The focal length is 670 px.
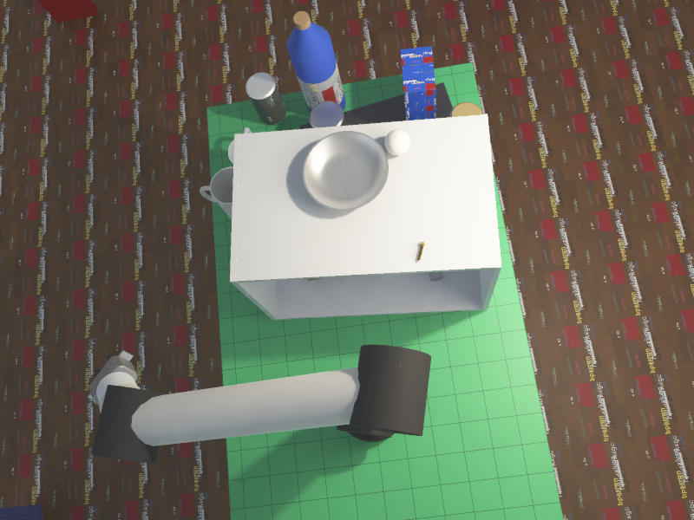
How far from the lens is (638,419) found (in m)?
2.029

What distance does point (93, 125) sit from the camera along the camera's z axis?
8.448ft

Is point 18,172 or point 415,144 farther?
point 18,172

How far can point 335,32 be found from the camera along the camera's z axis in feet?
8.403

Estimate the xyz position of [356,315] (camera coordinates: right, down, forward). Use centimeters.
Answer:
(2.0, 11.3, 138.0)

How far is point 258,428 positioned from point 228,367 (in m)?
0.425

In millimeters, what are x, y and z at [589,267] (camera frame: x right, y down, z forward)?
(786, 24, 2181)

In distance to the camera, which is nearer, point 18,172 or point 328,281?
point 328,281

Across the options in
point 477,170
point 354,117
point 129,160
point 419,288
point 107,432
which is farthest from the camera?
point 129,160

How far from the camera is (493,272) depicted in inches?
43.44

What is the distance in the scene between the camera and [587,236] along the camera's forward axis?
2211 millimetres

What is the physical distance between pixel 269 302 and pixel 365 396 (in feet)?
1.598

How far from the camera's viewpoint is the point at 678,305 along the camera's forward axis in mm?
2111

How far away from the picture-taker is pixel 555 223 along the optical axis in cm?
223.8

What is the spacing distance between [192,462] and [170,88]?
138.5 centimetres

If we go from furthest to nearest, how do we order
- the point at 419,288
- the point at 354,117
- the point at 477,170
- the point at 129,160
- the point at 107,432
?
1. the point at 129,160
2. the point at 354,117
3. the point at 419,288
4. the point at 477,170
5. the point at 107,432

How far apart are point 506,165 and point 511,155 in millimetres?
43

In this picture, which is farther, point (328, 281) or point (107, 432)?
point (328, 281)

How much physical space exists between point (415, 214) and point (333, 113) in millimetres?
407

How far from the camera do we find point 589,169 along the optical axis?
7.472ft

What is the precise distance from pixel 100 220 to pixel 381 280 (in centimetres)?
144.7

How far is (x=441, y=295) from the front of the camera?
137.0cm

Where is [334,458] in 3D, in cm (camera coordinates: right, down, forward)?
(-2.5, 38.7, 131.3)
